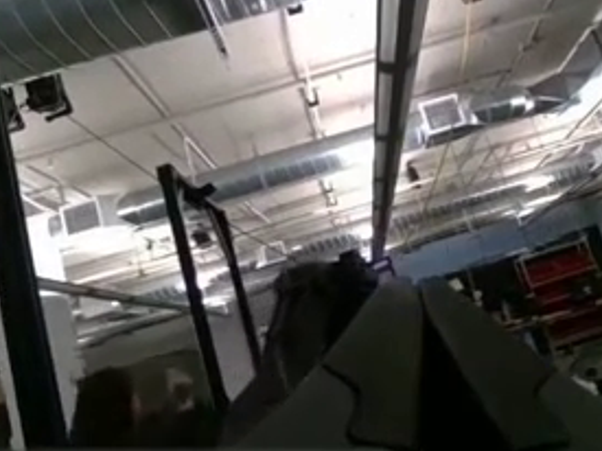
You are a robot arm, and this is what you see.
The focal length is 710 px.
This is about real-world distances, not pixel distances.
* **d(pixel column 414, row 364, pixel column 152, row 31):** 2.59 m
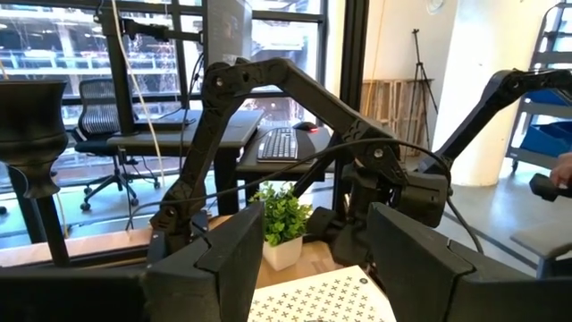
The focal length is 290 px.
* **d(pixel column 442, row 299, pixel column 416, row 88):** 3.90 m
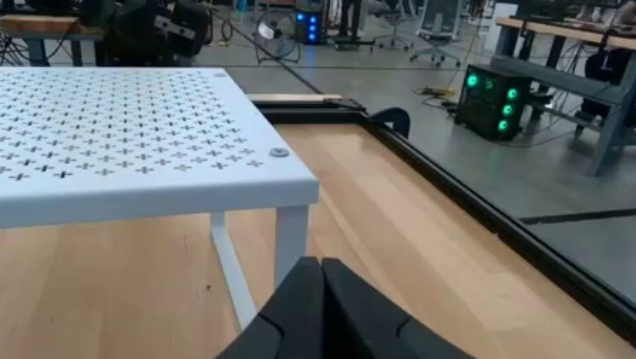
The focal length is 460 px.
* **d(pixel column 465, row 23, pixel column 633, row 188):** 3.14 m
